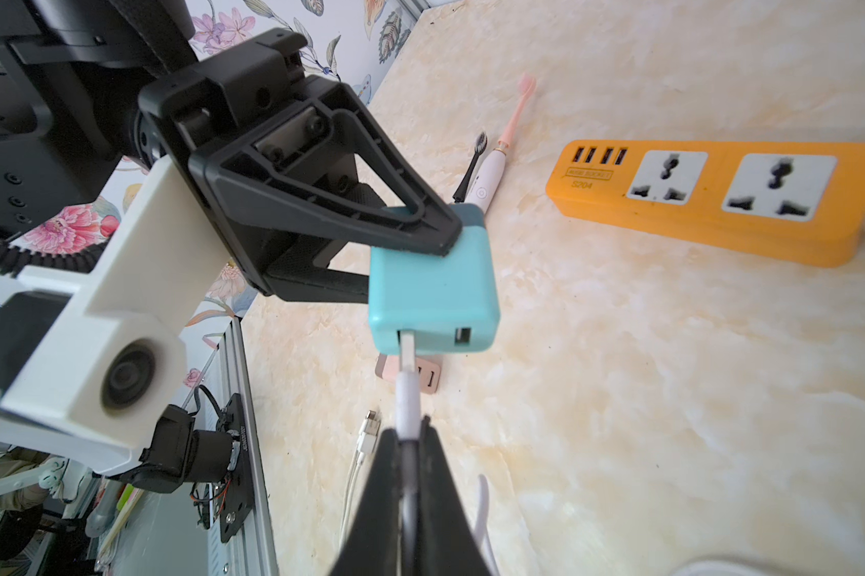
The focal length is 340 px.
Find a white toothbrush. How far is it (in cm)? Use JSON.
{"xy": [491, 169], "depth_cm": 34.2}
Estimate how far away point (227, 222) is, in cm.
12.3
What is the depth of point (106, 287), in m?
0.10
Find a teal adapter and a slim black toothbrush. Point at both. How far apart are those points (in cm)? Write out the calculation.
Teal adapter: at (433, 295), depth ~ 10.1 cm
Slim black toothbrush: at (481, 139), depth ~ 37.1 cm
Gap across the image ~ 14.8 cm
Depth gap = 37.1 - 10.1 = 27.0 cm
Distance = sqrt(gap across the image**2 + depth gap**2) = sqrt(14.8**2 + 27.0**2) = 30.8 cm
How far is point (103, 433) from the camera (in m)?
0.09
